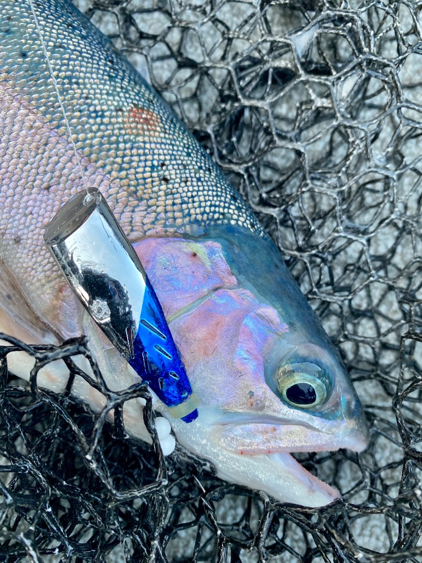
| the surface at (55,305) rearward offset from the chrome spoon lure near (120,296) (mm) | 42 |
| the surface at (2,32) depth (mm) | 303 |
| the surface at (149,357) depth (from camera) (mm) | 256 |
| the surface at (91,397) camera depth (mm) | 291 |
